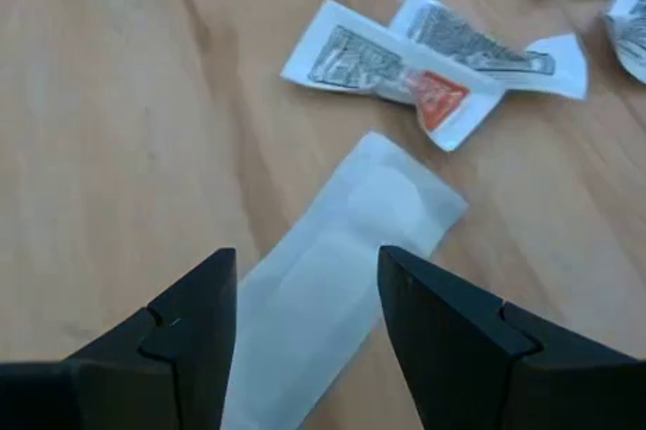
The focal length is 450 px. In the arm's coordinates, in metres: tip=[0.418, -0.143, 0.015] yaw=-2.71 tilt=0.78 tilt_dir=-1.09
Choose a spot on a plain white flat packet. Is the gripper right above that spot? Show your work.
Plain white flat packet: at (350, 256)
Where the gripper would land: (303, 276)
Error right in the picture ≈ 0.013 m
Error up in the picture ≈ 0.005 m
Picture right, in the arm's axes = (cos(yaw), sin(yaw)) = (cos(-2.71), sin(-2.71)) = (-0.908, -0.418)
Picture up, in the arm's axes = (-sin(yaw), cos(yaw)) = (0.418, -0.908)
Move = error right * picture right + error up * picture up = 0.013 * (-0.908, -0.418) + 0.005 * (0.418, -0.908) = (-0.010, -0.010) m
New position = tip + move = (0.418, -0.143) + (-0.010, -0.010) = (0.408, -0.153) m
Length of the move = sqrt((-0.010)^2 + (-0.010)^2) = 0.014 m
Lined up (within 0.02 m)? 0.014 < 0.02, so yes
